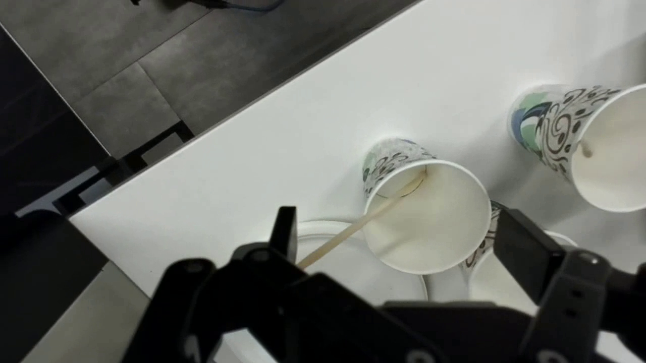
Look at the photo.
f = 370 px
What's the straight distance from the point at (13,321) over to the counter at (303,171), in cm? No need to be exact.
The point at (13,321) and the counter at (303,171) sit about 25 cm from each other.
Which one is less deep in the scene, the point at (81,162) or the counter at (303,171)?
Weighing the point at (81,162) against the counter at (303,171) for camera distance, the nearer is the counter at (303,171).
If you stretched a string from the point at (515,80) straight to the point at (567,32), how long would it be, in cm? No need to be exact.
The distance of the point at (515,80) from the point at (567,32) is about 5 cm.
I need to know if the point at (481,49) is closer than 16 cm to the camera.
nope
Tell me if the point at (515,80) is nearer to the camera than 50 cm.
yep
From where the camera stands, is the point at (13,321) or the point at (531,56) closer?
Weighing the point at (13,321) against the point at (531,56) for camera distance, the nearer is the point at (13,321).
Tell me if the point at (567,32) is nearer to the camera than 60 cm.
yep
